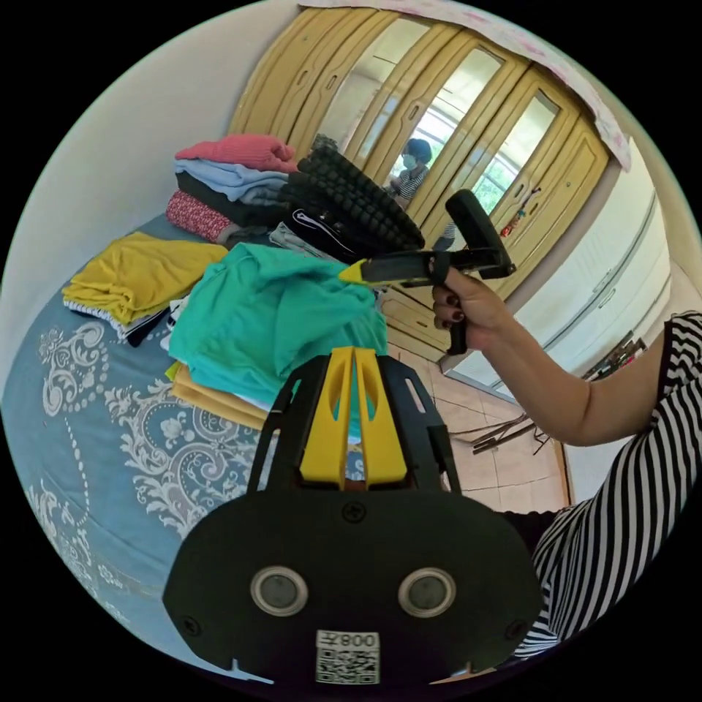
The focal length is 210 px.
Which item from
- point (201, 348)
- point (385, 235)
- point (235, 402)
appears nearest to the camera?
point (201, 348)

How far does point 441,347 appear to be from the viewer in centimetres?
157.5

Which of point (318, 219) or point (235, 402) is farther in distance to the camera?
point (318, 219)

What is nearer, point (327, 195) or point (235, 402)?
point (235, 402)

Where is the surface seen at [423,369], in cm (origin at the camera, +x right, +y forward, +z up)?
(55.3, 158.1, -8.7)

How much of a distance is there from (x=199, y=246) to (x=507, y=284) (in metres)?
1.61

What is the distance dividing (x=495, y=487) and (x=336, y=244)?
178.7cm

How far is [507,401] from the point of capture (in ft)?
6.06

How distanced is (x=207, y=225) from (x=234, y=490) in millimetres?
737

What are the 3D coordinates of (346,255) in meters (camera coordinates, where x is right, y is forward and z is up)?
(-0.019, 0.549, 0.295)

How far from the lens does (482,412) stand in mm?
1571

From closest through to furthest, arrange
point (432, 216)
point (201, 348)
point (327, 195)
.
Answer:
point (201, 348) → point (327, 195) → point (432, 216)

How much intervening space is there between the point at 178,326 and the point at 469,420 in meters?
1.77

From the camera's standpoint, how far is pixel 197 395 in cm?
28.5

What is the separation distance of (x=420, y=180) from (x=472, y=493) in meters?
1.90

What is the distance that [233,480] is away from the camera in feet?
0.82

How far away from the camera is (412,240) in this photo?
0.51m

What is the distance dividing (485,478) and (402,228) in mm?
1600

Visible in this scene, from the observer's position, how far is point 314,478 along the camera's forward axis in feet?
0.20

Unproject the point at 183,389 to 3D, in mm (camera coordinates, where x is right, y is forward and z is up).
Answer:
(-294, 281, -53)

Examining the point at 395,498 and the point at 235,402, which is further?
the point at 235,402

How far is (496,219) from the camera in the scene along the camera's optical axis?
0.85m

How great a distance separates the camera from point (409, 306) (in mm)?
1309
